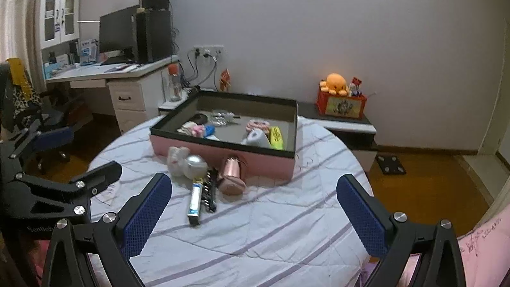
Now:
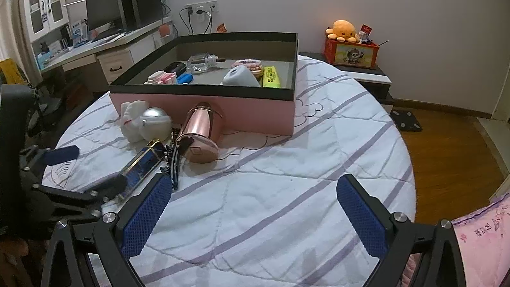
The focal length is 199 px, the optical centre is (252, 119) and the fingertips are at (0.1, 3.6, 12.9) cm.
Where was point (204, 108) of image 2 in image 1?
[234, 159]
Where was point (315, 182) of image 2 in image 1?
[306, 209]
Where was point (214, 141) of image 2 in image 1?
[244, 182]
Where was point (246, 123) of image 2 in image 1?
[261, 170]
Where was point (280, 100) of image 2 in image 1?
[285, 157]
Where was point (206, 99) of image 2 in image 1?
[234, 152]
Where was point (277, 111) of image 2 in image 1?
[282, 164]
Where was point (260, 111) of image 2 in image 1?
[272, 163]
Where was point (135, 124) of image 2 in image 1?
[180, 164]
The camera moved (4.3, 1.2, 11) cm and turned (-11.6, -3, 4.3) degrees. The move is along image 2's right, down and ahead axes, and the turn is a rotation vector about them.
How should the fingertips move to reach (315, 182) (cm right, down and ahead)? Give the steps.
In image 1: (306, 209)
Lens distortion: too large to triangulate
Depth by eye ≈ 16.5 cm
Right of the camera ≈ 5.6 cm
Down from the camera ≈ 5.6 cm
From the fingertips = (right, down, depth) - fingertips = (5.6, 5.6, 16.5) - (0.1, 3.6, 12.9) = (5.5, 2.0, 3.6) cm
If I closed now, would that point be between the fingertips? no
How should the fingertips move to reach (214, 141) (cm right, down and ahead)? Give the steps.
In image 1: (244, 182)
Lens distortion: small
With the camera's turn undone = (244, 182) rotated by (11.6, 3, -4.3) degrees = (258, 140)
Parallax in x = 258 - 214 = 44 px
Pixels from centre = 258 - 252 = 6 px
Depth = (focal length · move right - pixels from centre · move ahead) / parallax = (199 · 4.3 - 6 · 11) / 44 = (855.7 - 66) / 44 = 789.7 / 44 = 17.9 cm
Right of the camera = (x - centre x) · depth / focal length = (214 - 252) · 17.9 / 199 = -3.4 cm
Down from the camera = (y - centre y) · depth / focal length = (141 - 119) · 17.9 / 199 = 2.0 cm
From the fingertips = (right, down, depth) - fingertips = (-3.4, 2.0, 17.9) - (0.1, 3.6, 12.9) = (-3.5, -1.6, 5.0) cm
If I closed now, would that point be between the fingertips? no
